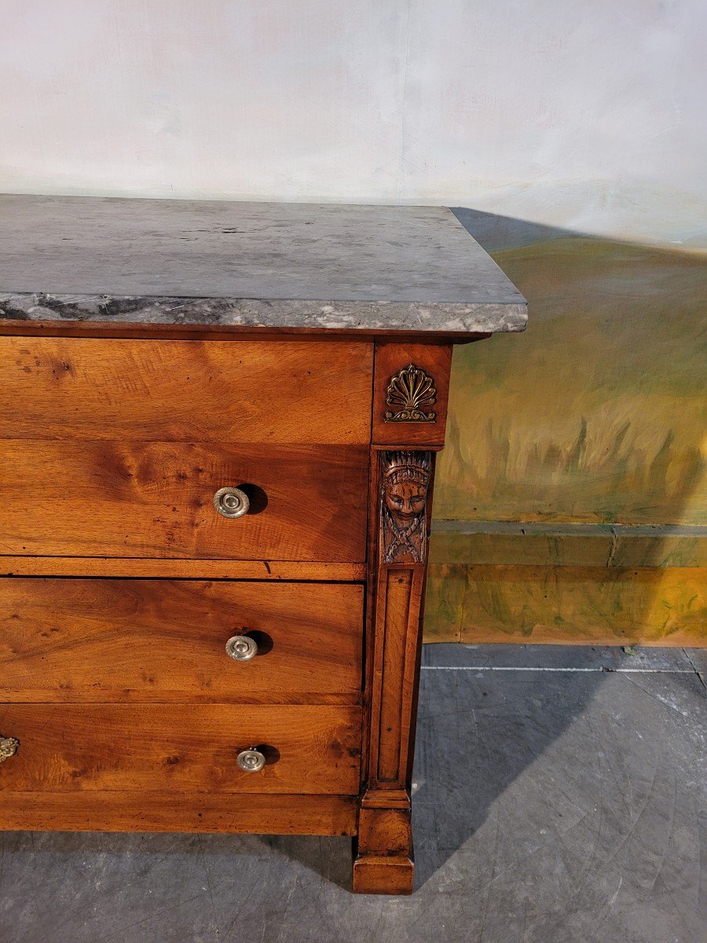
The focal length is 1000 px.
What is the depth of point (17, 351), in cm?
131.6
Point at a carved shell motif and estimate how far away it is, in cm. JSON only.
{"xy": [411, 396], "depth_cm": 134.7}
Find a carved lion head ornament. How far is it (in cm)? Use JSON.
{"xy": [404, 504], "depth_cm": 141.5}
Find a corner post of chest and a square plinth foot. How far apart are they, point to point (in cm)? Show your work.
Corner post of chest: at (395, 602), depth ≈ 150.8 cm
Square plinth foot: at (382, 874), depth ≈ 176.3 cm
Offset across the image ≈ 51.2 cm
Depth offset = 176.3 - 150.8 = 25.5 cm
Distance = √(offset across the image² + depth offset²) = √(51.2² + 25.5²) = 57.2 cm
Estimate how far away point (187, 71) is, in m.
1.85
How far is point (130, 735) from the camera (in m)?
1.64
